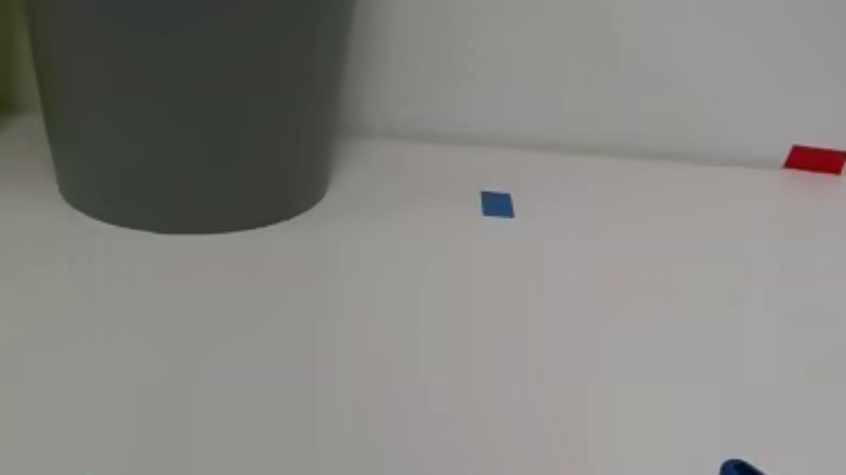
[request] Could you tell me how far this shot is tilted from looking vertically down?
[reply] about 66 deg
